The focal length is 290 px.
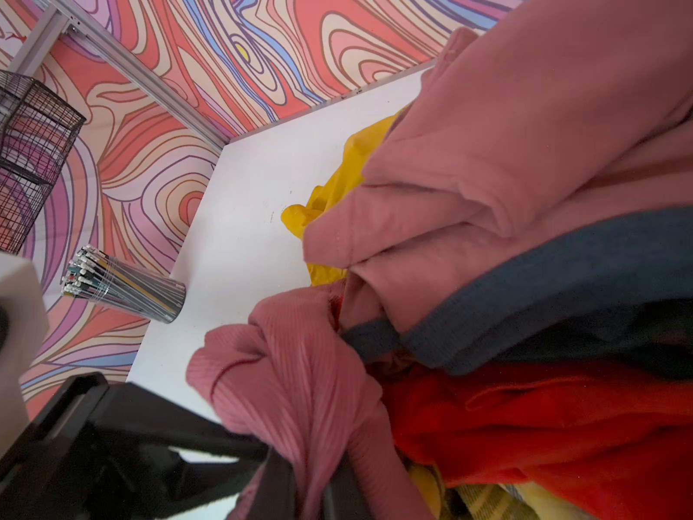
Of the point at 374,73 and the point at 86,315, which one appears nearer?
the point at 374,73

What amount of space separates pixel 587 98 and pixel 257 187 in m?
0.516

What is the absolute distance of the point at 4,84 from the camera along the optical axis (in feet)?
1.359

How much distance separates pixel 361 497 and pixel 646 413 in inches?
4.51

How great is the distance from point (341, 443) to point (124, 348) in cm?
77.1

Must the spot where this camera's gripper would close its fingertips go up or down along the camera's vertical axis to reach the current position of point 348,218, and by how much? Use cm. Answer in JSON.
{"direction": "up", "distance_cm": 6.8}

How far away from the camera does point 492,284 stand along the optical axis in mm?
104

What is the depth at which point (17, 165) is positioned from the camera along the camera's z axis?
43.3cm

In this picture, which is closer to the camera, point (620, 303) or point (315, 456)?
point (315, 456)

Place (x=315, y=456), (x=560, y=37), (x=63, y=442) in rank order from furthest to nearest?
(x=560, y=37), (x=63, y=442), (x=315, y=456)

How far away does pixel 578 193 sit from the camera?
109mm

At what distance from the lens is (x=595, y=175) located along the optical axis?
0.111 meters

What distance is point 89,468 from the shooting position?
96mm

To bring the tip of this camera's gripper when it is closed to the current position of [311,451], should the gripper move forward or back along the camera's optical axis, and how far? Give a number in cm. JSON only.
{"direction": "back", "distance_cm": 2.4}

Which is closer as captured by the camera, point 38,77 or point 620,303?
point 620,303

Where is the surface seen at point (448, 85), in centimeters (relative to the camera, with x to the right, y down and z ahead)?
(4.4, -7.3, 13.8)

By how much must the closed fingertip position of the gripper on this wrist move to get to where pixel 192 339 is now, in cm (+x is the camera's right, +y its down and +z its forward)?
(-25.8, 8.1, 38.8)

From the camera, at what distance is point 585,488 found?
118mm

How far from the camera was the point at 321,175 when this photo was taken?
455 millimetres

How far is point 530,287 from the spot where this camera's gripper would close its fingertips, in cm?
8.4

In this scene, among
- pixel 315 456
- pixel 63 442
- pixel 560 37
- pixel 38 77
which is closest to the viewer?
pixel 315 456

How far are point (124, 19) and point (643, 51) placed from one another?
755 millimetres

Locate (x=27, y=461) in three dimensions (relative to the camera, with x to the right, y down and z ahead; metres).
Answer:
(-0.111, 0.066, 0.085)

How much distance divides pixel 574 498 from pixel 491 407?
1.42 inches

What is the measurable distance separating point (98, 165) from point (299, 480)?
752 millimetres

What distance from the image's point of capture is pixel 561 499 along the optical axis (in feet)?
0.418

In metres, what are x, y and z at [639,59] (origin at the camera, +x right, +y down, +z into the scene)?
(0.096, -0.063, 0.113)
